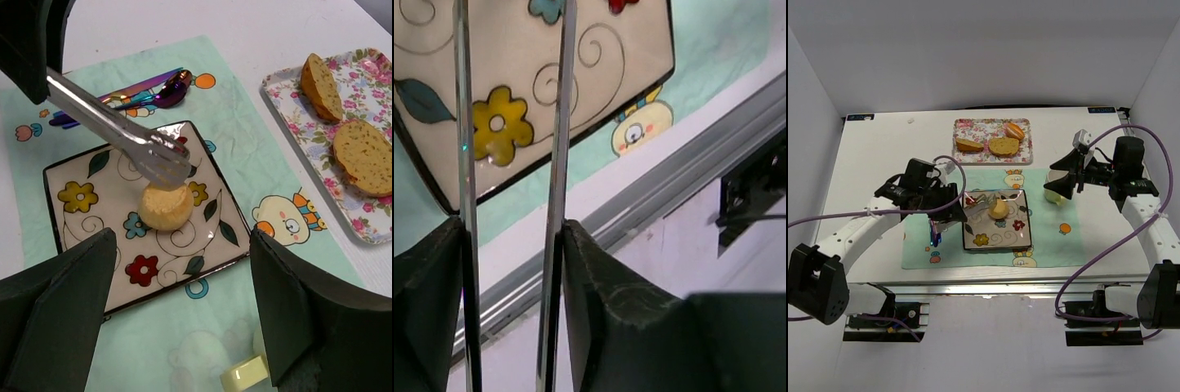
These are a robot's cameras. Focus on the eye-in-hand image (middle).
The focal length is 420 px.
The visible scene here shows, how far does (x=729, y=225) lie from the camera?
527mm

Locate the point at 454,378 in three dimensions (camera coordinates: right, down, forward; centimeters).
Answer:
(-10.5, 14.3, 31.7)

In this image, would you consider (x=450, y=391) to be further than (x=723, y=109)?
No

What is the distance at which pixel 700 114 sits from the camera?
1.354ft

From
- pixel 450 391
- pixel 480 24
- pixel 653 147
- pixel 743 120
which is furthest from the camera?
pixel 743 120

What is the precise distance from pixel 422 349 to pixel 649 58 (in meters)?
0.279

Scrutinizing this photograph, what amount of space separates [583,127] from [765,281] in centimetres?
51.1

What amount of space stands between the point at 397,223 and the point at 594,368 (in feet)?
0.682

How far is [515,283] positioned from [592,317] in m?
0.275

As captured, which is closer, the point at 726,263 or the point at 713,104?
the point at 713,104

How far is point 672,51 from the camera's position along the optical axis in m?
0.325

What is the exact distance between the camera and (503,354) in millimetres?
343

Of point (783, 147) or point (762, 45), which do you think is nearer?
point (762, 45)

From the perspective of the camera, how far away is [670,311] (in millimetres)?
43

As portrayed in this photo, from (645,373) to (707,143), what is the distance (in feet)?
1.344

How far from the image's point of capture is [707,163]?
1.490 feet

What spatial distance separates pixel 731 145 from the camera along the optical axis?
18.68 inches

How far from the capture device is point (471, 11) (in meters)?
0.217

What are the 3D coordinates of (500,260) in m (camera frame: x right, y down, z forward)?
(-0.067, 0.048, 0.309)

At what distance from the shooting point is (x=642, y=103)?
0.351 meters

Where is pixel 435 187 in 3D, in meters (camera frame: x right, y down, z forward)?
(-0.088, -0.005, 0.229)

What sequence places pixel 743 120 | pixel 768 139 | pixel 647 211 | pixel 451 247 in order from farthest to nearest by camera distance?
pixel 768 139, pixel 743 120, pixel 647 211, pixel 451 247

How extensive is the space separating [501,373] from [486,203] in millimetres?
161
